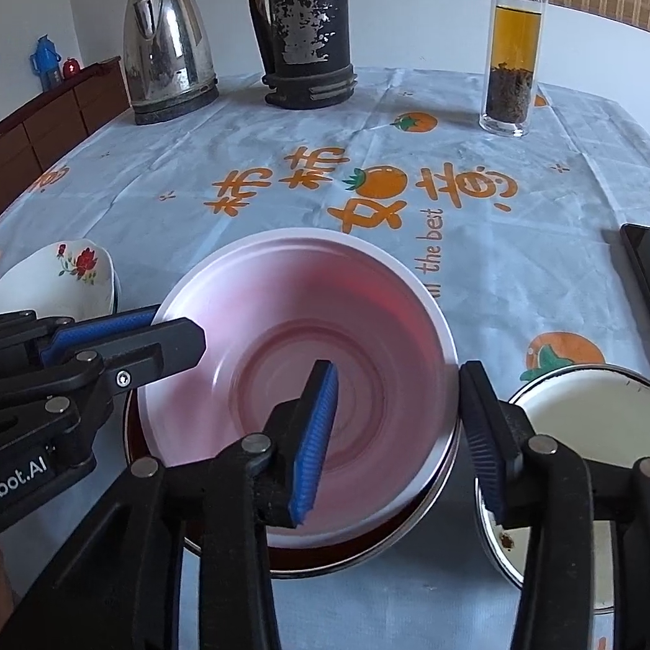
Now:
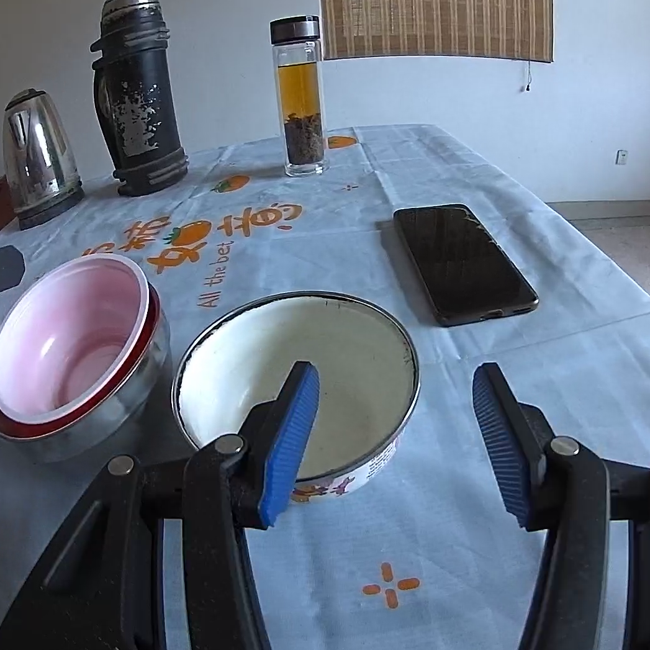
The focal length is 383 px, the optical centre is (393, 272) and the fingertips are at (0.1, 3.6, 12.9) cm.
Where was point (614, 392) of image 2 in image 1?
out of view
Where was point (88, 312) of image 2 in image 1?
[292, 298]
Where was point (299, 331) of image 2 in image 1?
[588, 402]
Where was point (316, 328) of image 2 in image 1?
[604, 402]
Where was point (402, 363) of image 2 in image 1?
out of view
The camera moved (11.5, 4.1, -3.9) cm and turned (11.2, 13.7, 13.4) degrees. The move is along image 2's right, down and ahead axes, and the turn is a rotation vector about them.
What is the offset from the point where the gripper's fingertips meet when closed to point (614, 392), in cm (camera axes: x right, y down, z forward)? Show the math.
In image 1: out of view, so can't triangulate
Estimated depth ≈ 18.6 cm
Right of the camera ≈ 12.8 cm
Down from the camera ≈ 6.9 cm
From the fingertips = (right, down, depth) - fingertips = (12.8, 6.9, 18.6) - (0.1, 3.6, 12.9) = (12.7, 3.3, 5.7) cm
Would closing now pinch that exact spot? no
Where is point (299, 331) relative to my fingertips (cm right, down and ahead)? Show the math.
In image 1: (588, 402)
Lens distortion: too large to triangulate
Estimated depth ≈ 19.3 cm
Right of the camera ≈ -4.9 cm
Down from the camera ≈ 3.1 cm
From the fingertips = (right, down, depth) - fingertips = (-4.9, 3.1, 19.3) - (0.1, 3.6, 12.9) = (-5.0, -0.5, 6.4) cm
Would closing now pinch that exact spot? no
